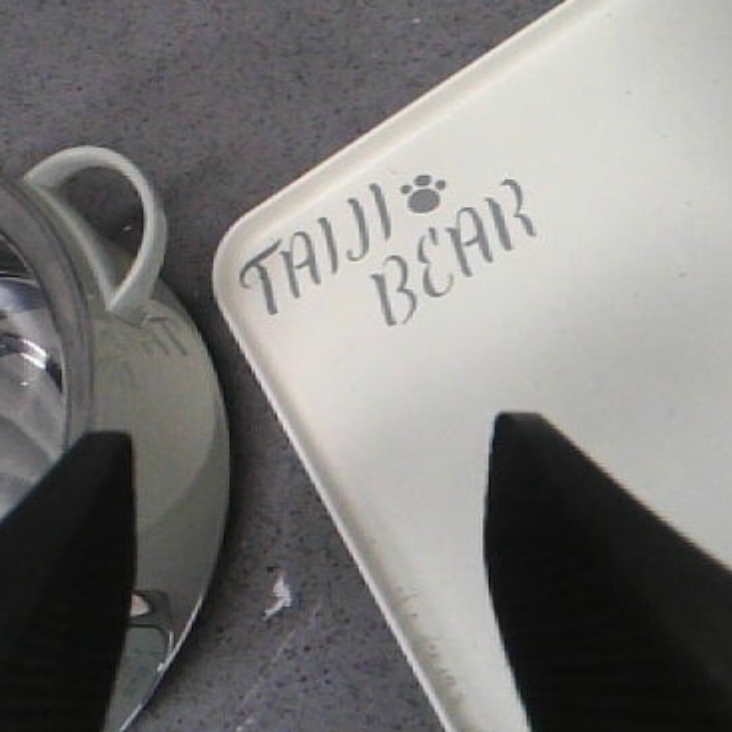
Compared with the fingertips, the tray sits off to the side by 0.16 meters right.
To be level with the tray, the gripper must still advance 0.28 meters.
